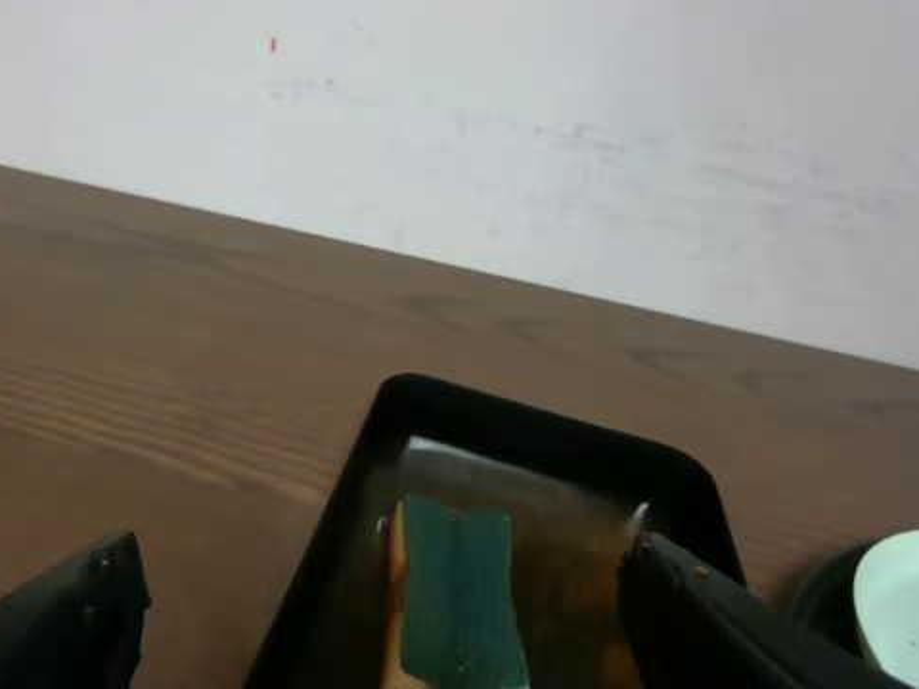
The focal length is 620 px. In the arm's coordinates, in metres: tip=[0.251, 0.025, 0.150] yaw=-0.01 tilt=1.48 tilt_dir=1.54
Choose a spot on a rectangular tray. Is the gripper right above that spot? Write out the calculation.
Rectangular tray: pixel (458, 446)
Where the gripper would land: below the image
Error right in the image ≈ 0.075 m
Error up in the image ≈ 0.223 m
Image right, in the arm's axes = (cos(yaw), sin(yaw)) = (cos(-0.01), sin(-0.01)) = (1.000, -0.010)
Image up, in the arm's axes = (-sin(yaw), cos(yaw)) = (0.010, 1.000)
Move = error right * image right + error up * image up = 0.075 * (1.000, -0.010) + 0.223 * (0.010, 1.000) = (0.077, 0.222) m
New position = tip + move = (0.251, 0.025) + (0.077, 0.222) = (0.328, 0.247) m
Distance to move = sqrt(0.077^2 + 0.222^2) = 0.235 m
Lined up (within 0.02 m)? 0.235 >= 0.02, so no
